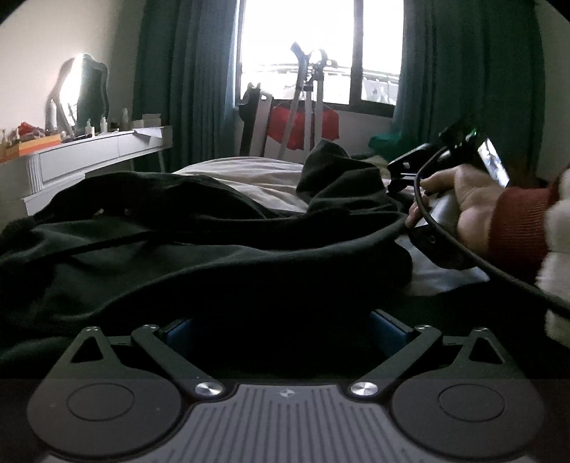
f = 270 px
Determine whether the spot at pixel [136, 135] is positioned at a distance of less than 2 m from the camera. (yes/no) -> yes
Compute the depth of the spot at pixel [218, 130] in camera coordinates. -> 1.66 m
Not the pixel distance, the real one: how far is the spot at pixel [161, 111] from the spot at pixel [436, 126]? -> 1.94 m
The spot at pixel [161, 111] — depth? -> 1.64 m
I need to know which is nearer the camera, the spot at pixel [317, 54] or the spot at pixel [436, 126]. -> the spot at pixel [317, 54]
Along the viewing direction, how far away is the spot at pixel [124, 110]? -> 1.38 m
